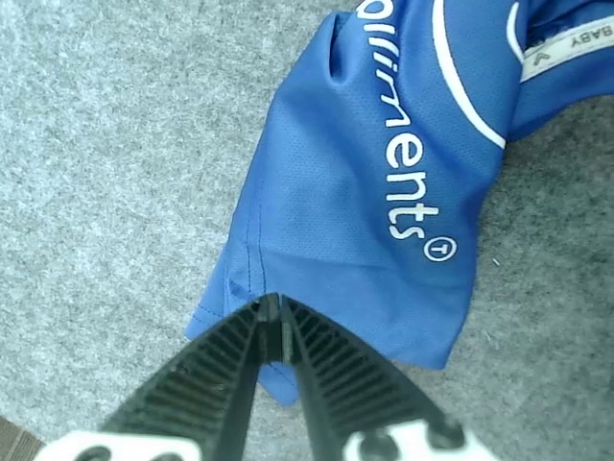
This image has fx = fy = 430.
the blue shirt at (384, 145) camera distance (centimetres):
15.3
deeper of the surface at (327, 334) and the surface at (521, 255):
surface at (521, 255)
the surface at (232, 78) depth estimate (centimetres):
20.6
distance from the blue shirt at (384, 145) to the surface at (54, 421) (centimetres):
23.7
